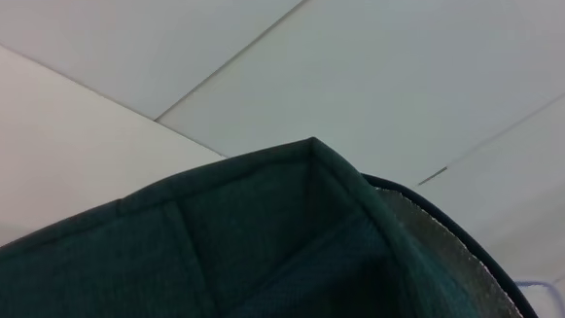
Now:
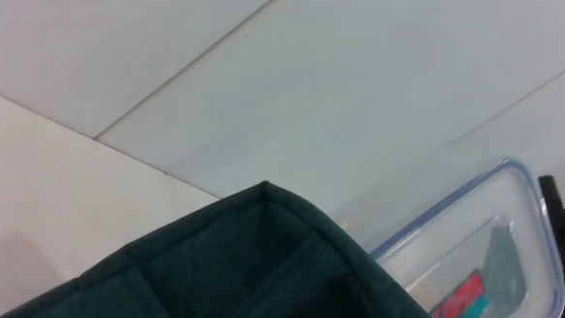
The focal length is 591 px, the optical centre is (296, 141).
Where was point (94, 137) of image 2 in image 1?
[155, 119]
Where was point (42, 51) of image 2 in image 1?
[107, 37]
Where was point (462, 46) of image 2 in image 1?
[514, 30]
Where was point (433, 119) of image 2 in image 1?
[484, 104]
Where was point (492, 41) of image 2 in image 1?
[545, 24]
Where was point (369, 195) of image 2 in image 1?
[419, 180]
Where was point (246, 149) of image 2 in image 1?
[297, 132]
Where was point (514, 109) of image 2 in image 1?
out of view
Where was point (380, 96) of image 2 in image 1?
[430, 81]
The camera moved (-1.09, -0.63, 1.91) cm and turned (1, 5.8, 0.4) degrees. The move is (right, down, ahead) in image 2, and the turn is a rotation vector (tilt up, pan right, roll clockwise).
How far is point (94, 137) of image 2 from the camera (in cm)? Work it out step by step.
Same point in image 1: (155, 119)
Lens distortion: small
With the camera's turn undone = (155, 119) rotated by (-1, -5.8, -0.4) degrees = (90, 130)
Disparity in y = 130 - 137 = -7 px, too small to triangulate
Depth ≈ 50.5 cm
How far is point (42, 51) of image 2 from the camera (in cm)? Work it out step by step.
Same point in image 1: (107, 37)
Lens distortion: small
With the camera's turn undone = (107, 37) rotated by (-1, -5.8, -0.4) degrees = (39, 45)
Disparity in y = 45 - 51 = -6 px, too small to triangulate
Depth ≈ 41.8 cm
